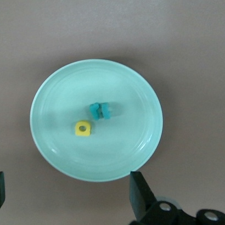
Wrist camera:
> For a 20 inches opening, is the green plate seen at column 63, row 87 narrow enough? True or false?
True
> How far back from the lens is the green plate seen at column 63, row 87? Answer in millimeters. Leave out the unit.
326
